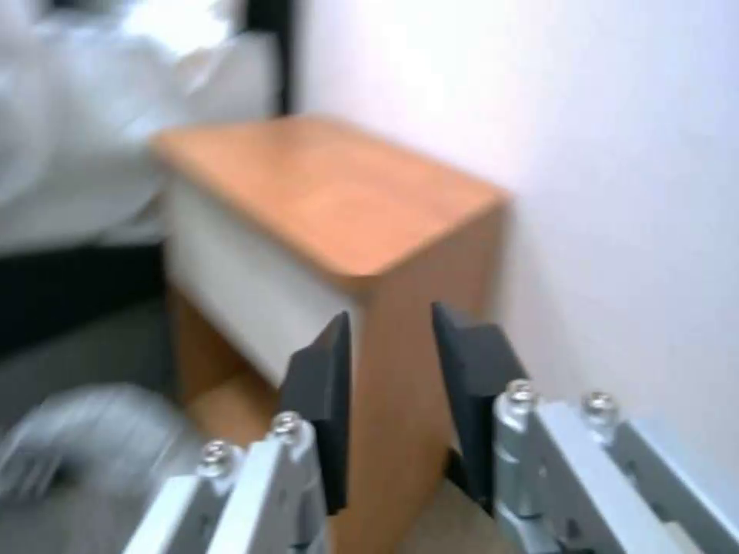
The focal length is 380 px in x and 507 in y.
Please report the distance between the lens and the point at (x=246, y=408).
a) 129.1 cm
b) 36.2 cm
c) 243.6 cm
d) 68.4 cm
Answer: d
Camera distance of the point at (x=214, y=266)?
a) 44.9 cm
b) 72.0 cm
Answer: a
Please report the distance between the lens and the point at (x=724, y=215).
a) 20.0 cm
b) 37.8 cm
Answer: b
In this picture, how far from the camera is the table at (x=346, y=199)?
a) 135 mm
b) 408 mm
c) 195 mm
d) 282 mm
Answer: b
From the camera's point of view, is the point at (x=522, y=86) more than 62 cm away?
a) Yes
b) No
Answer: b
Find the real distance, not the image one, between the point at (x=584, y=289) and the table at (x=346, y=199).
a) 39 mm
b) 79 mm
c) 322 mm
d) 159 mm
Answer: c
